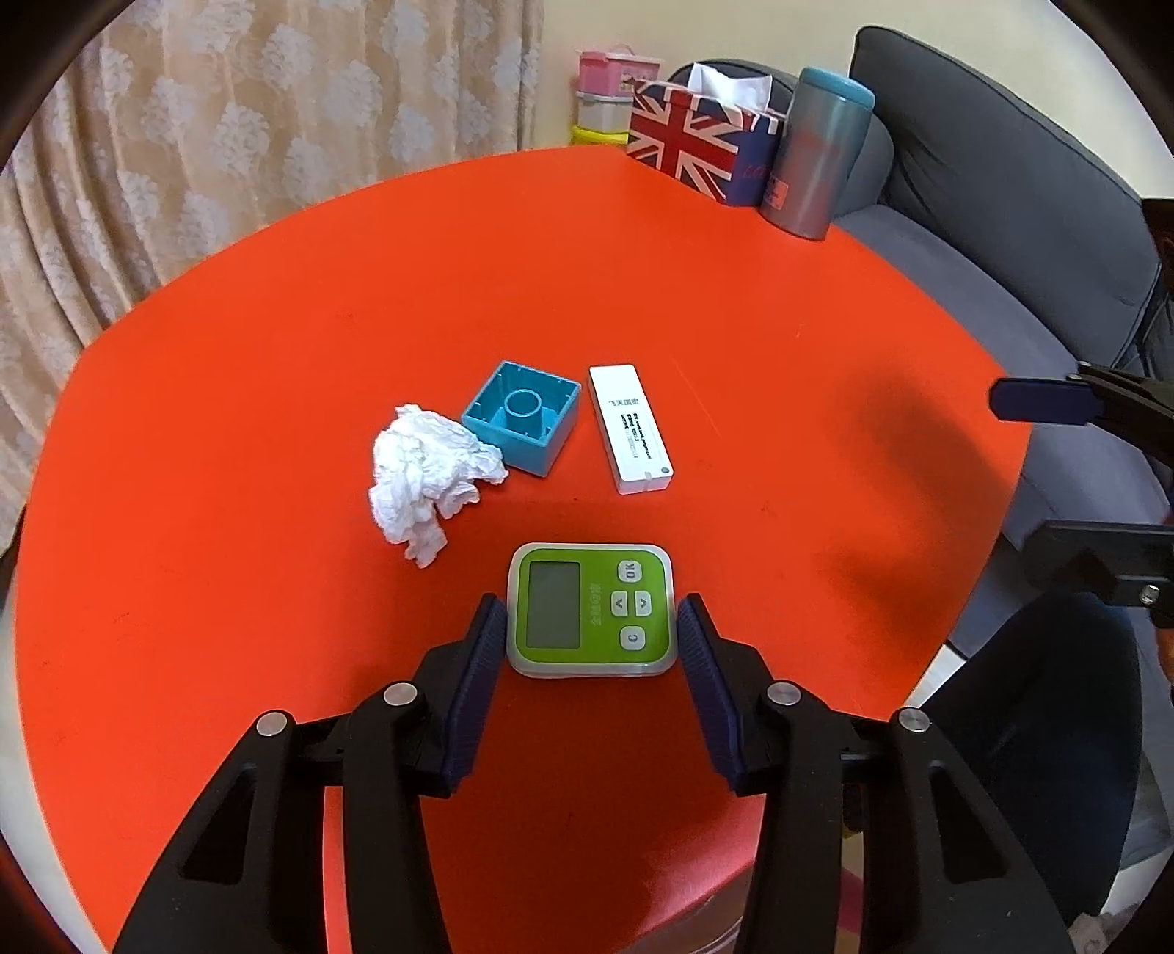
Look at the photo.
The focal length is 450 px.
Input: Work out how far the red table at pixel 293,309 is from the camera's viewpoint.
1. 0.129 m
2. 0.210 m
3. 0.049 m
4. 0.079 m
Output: 2
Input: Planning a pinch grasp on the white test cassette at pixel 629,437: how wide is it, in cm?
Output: 2.1 cm
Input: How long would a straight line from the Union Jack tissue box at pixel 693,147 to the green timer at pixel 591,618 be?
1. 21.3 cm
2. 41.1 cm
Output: 2
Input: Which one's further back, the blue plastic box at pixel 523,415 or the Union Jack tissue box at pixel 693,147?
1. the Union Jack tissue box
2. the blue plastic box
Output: 1
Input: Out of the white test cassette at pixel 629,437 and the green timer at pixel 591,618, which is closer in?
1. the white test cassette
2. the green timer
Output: 2
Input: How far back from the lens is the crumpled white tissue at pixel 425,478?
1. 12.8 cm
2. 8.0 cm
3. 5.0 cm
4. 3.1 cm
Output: 1
